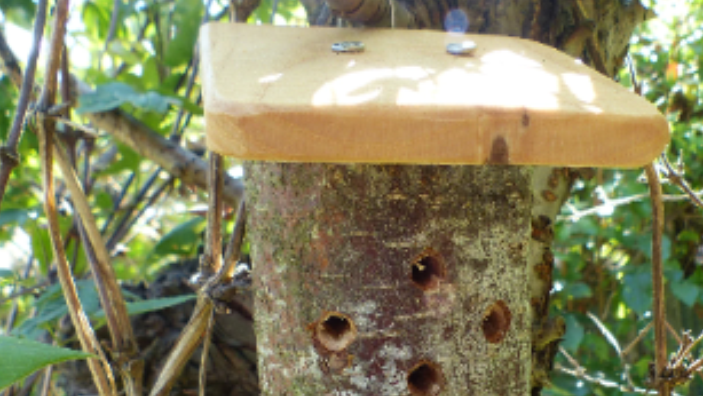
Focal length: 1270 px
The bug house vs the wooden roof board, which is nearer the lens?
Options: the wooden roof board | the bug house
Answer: the wooden roof board
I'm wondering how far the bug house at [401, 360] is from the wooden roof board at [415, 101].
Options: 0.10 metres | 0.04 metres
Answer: 0.10 metres
